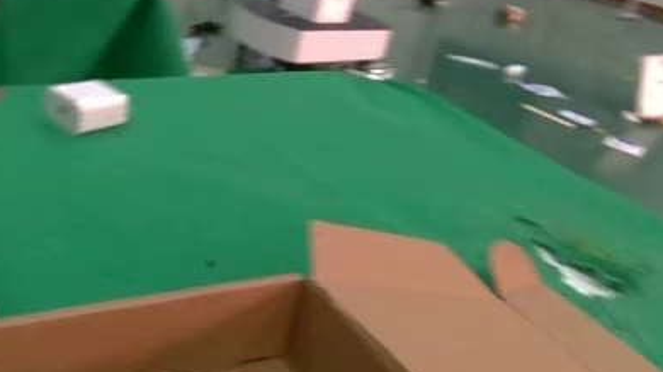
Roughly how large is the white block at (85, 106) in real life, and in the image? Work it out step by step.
Physical span ≈ 6.7 cm
Edges: (48, 112), (127, 101)
Span in the image = √((127 - 48)² + (112 - 101)²) = 80 px
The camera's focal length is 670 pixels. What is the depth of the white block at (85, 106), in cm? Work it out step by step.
Depth = focal length × physical span / span in the image = 670 × 6.7 / 80 = 56.1 cm
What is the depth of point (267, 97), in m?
0.711
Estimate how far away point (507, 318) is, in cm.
37.3
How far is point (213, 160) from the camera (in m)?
0.558
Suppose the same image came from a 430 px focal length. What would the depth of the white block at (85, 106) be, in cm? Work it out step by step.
Depth = focal length × physical span / span in the image = 430 × 6.7 / 80 = 36.0 cm
